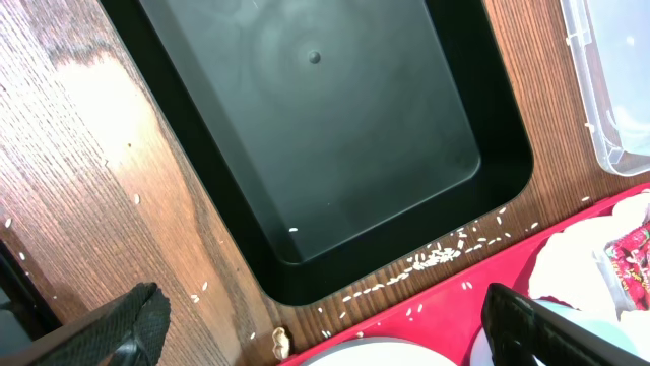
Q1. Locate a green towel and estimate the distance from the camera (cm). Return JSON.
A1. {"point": null, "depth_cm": null}

